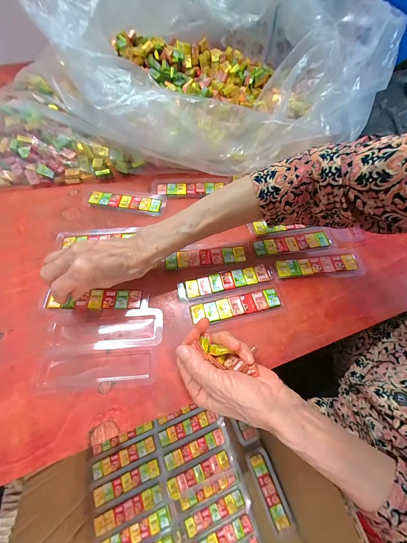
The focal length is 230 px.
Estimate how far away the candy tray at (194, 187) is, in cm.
39.9
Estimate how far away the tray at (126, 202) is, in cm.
38.1
